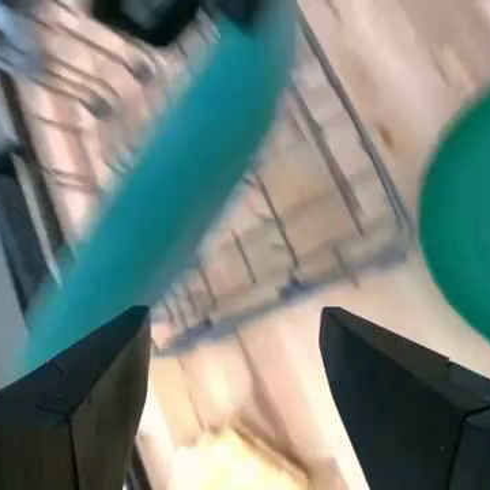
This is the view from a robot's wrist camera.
How far is the teal plate seen at (170, 177) laterally from where the fingertips are? In cm, please. Say it as you would aloud.
Left: two centimetres.
In the tool frame, where vertically is the teal plate seen at (170, 177) compared with the gripper's line of pointing? In cm, please. Say it as you would aloud.
Up: three centimetres.
